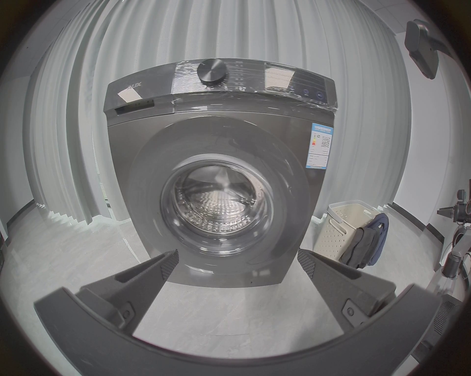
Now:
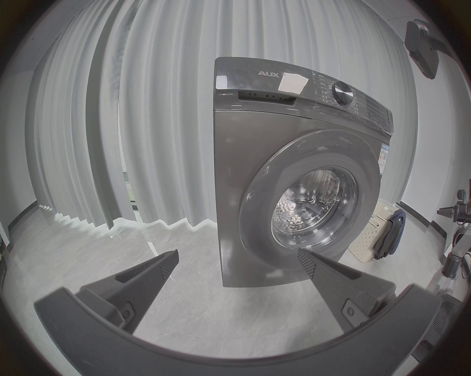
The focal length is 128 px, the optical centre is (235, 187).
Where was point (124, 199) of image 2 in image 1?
[100, 198]
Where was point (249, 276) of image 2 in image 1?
[180, 273]
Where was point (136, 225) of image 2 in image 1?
[111, 222]
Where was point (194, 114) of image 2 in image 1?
hidden
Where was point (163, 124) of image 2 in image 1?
hidden
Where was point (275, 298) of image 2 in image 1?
[212, 300]
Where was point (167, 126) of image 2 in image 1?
hidden
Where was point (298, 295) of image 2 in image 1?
[238, 302]
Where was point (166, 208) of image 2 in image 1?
hidden
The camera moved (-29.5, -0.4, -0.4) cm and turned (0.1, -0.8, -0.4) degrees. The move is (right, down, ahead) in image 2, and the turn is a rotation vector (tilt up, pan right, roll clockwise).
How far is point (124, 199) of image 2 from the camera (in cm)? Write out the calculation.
Same point in image 1: (100, 198)
Lens distortion: too large to triangulate
Estimated depth: about 78.3 cm
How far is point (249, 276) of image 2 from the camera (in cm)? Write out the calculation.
Same point in image 1: (180, 273)
Lens distortion: too large to triangulate
Estimated depth: about 47.4 cm
